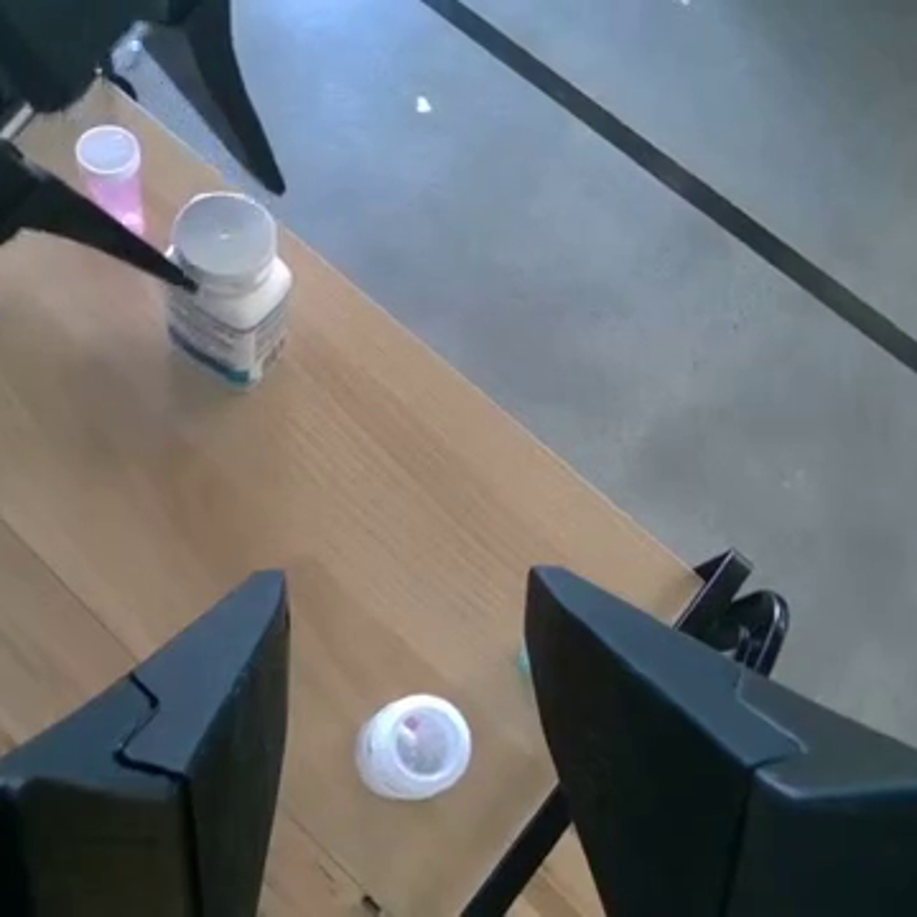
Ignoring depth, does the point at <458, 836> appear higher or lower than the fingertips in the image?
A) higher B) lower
B
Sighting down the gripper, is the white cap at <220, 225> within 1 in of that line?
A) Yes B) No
B
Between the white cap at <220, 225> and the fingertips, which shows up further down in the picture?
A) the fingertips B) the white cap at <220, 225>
A
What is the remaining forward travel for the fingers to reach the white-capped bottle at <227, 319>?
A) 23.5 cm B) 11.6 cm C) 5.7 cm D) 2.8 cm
A
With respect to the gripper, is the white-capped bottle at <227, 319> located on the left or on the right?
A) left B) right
A
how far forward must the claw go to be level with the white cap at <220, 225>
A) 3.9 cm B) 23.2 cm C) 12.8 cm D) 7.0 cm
B
